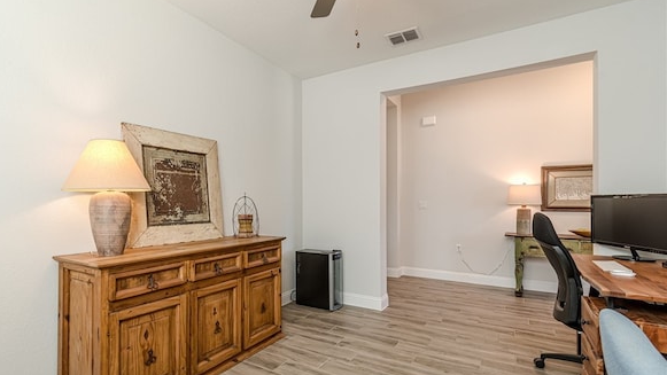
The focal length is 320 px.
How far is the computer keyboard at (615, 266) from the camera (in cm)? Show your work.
Edges: (593, 261), (632, 271)
Actual size ≈ 25.8 cm
Size in the image = √((632 − 593)² + (271 − 261)²) = 40 px
Depth = focal length × actual size ÷ size in the image = 320 × 25.8 ÷ 40 = 206.4 cm
